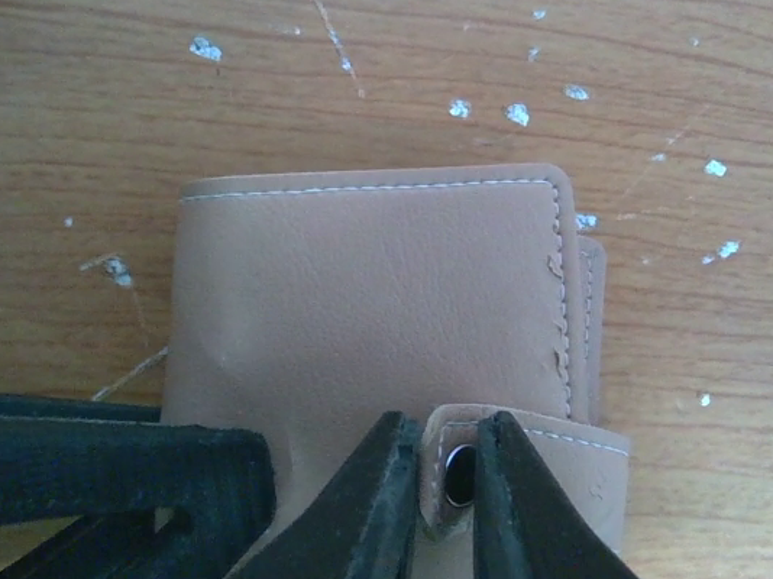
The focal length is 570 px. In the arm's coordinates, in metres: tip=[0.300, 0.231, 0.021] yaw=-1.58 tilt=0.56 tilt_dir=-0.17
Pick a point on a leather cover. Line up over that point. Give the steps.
Leather cover: at (342, 298)
Spot straight below the gripper: (451, 437)
Error right in the image ≈ -0.018 m
Error up in the image ≈ 0.024 m
Image right, in the arm's axes = (cos(yaw), sin(yaw)) = (cos(-1.58), sin(-1.58)) = (-0.009, -1.000)
Image up, in the arm's axes = (-sin(yaw), cos(yaw)) = (1.000, -0.009)
Move = error right × image right + error up × image up = -0.018 × (-0.009, -1.000) + 0.024 × (1.000, -0.009) = (0.024, 0.018) m
New position = tip + move = (0.300, 0.231) + (0.024, 0.018) = (0.324, 0.249) m
Distance to move = √(0.024² + 0.018²) = 0.030 m
Already lined up (within 0.02 m)? 0.030 ≥ 0.02, so no
